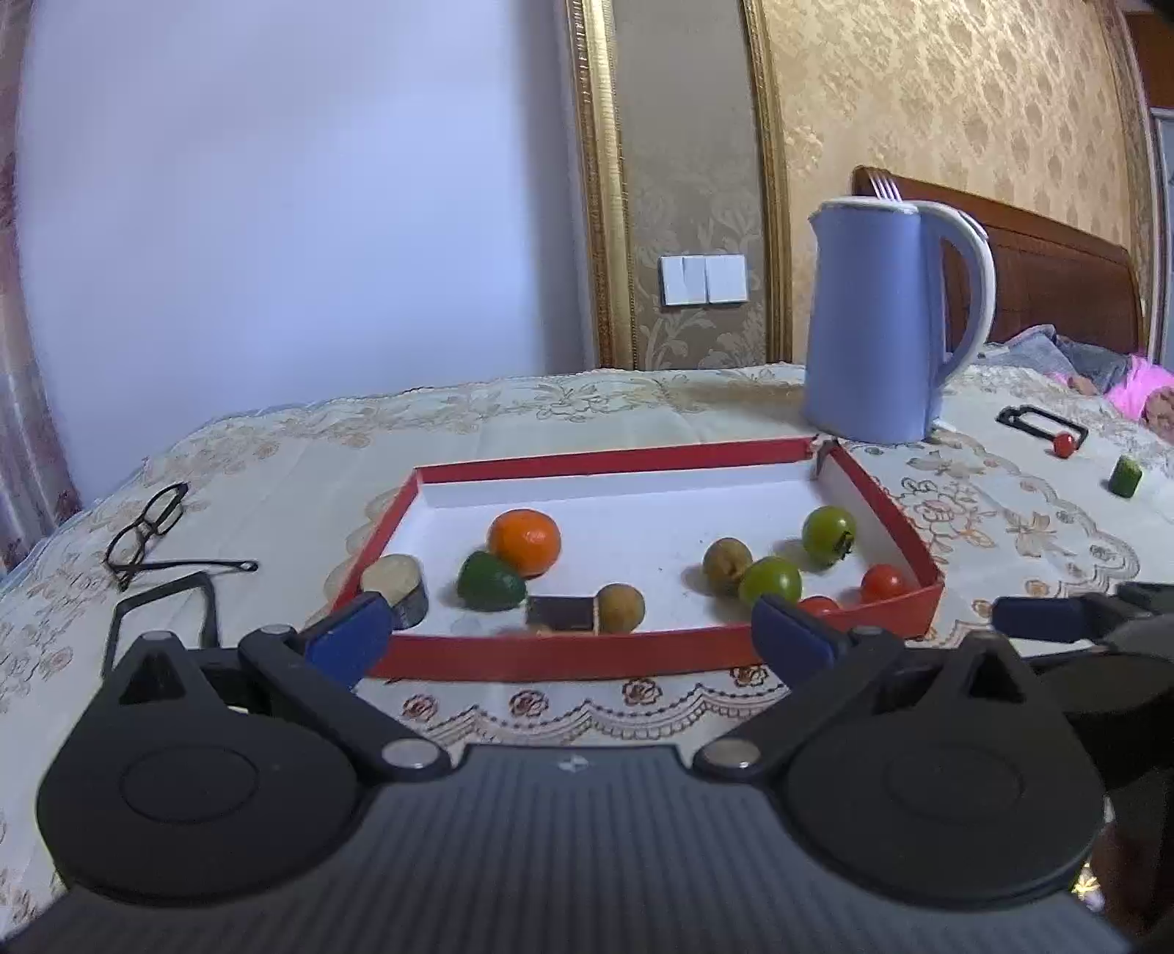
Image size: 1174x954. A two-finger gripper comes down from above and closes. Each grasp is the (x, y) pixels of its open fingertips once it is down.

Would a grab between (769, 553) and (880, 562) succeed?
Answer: Yes

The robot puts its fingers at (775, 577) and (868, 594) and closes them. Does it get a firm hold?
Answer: No

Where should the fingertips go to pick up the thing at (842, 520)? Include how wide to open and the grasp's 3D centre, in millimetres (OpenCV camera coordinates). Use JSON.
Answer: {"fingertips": [[781, 547], [867, 559]], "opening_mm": 55, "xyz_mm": [150, 54, 301]}

